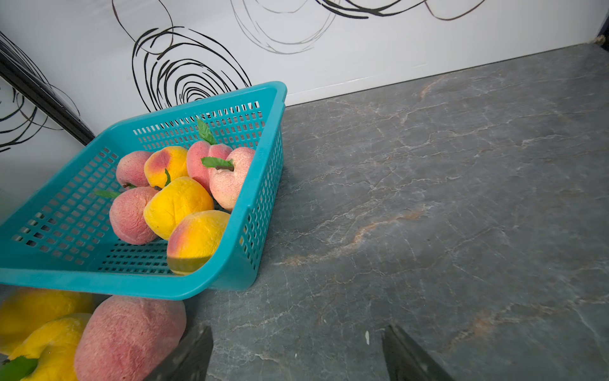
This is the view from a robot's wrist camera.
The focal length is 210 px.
Would the green leaf at x=206, y=134 survive a crop that discards the right half of the image? yes
Should the camera pan right to bring the green leaf at x=206, y=134 to the centre of the shot? no
One statement says the turquoise basket at x=64, y=250 is right of the image centre; another says it is left. Which should be accepted, the second or the first? the second
If I poke the turquoise basket at x=64, y=250 on its right side, will it slide toward the centre of the photo? no
